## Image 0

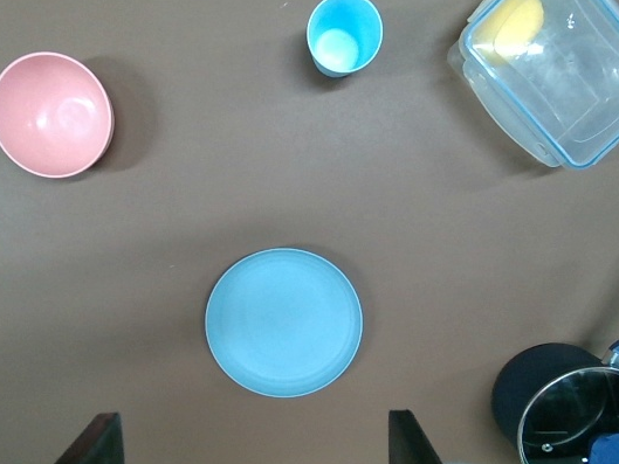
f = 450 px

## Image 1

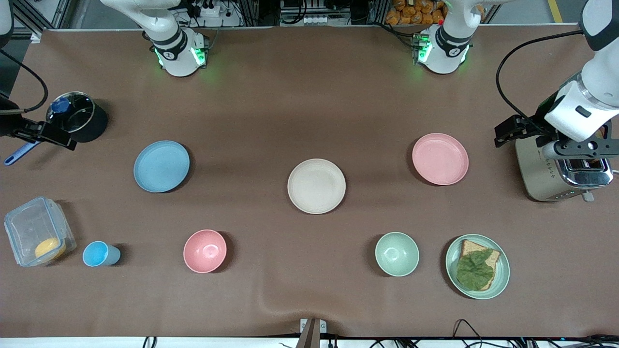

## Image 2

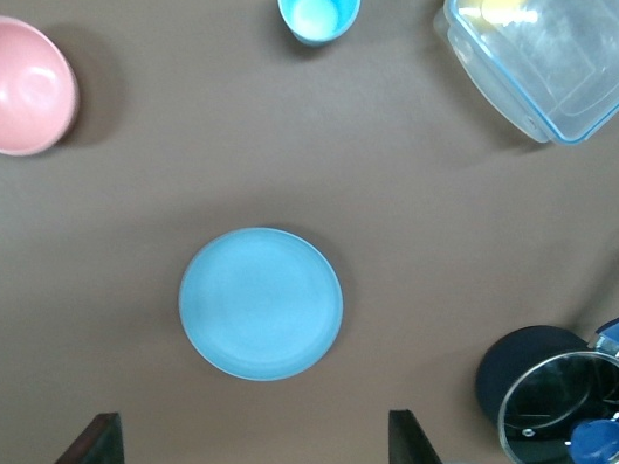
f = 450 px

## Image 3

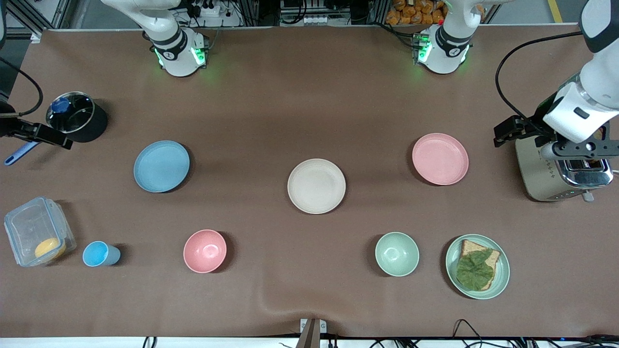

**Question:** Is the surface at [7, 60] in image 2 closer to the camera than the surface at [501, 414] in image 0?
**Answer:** Yes

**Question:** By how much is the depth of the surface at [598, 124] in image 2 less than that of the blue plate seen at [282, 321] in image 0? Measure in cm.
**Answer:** 11.9

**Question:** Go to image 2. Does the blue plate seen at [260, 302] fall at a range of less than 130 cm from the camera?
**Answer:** Yes

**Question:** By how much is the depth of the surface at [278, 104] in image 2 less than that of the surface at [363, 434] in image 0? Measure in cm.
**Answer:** 8.7

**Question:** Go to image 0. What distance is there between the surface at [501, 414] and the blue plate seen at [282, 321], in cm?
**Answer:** 30.7

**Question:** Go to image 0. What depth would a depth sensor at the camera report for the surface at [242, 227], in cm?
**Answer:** 57.5

